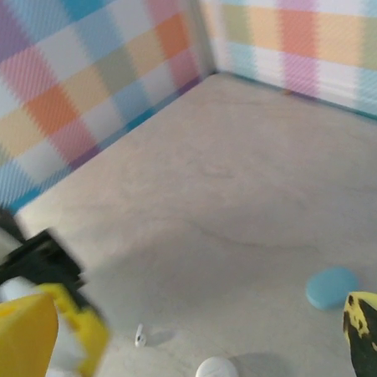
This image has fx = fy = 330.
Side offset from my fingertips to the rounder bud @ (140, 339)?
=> 7.4 centimetres to the left
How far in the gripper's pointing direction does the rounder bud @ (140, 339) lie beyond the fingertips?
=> 22.8 centimetres
